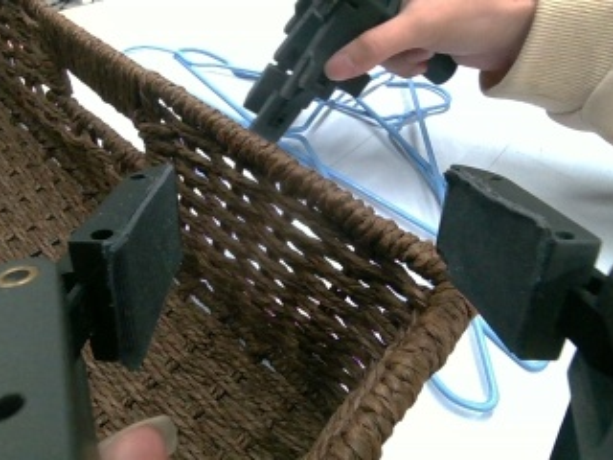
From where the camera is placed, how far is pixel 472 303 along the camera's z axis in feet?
0.33

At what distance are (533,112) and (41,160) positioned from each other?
0.44 metres

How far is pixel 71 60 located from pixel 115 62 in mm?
43

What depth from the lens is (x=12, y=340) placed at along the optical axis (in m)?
0.06

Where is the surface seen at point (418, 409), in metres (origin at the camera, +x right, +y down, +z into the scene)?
(0.055, 0.089, 0.210)

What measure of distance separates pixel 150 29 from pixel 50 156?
0.22 metres

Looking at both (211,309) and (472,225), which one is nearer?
(472,225)

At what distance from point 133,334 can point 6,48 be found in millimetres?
260

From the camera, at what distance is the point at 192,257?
8.11 inches

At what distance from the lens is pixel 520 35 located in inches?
10.08

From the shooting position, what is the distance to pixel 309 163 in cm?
32.4

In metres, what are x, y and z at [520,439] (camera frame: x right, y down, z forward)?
(0.104, 0.103, 0.208)

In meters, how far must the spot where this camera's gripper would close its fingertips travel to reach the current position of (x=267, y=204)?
0.05

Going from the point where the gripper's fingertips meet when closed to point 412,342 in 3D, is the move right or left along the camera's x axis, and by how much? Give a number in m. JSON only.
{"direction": "right", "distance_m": 0.026}

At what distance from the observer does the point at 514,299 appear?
8.4 cm

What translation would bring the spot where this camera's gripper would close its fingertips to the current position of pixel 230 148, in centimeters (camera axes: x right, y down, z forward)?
(-2.6, -2.5, 4.2)

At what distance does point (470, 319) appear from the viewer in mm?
104

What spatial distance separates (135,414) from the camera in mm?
182

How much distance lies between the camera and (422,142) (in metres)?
0.37

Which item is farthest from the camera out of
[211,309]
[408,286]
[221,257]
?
[211,309]

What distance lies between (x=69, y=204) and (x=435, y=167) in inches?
10.61

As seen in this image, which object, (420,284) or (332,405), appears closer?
(420,284)

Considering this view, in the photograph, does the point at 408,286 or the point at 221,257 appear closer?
the point at 408,286

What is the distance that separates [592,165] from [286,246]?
1.156ft

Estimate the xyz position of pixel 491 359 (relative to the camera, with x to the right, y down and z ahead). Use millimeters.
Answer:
(102, 72, 236)

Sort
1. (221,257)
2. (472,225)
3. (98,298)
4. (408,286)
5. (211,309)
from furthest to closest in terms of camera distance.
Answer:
(211,309) > (221,257) > (408,286) > (472,225) > (98,298)

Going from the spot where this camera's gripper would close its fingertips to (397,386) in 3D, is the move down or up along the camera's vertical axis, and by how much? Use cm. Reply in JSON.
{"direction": "down", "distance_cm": 3.8}
